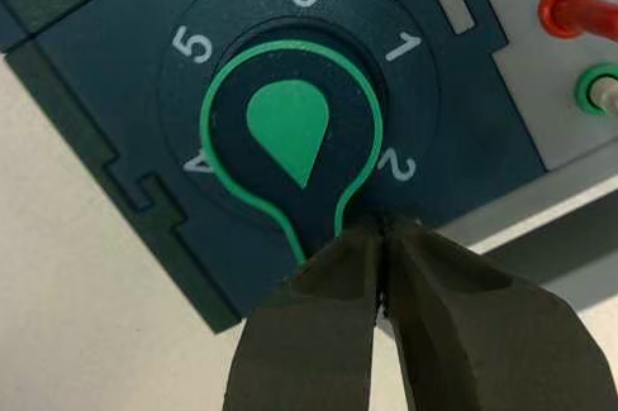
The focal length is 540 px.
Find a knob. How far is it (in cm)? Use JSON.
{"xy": [293, 137], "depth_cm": 12.1}
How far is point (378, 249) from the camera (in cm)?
11.1
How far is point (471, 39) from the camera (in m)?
0.134
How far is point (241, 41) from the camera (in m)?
0.135
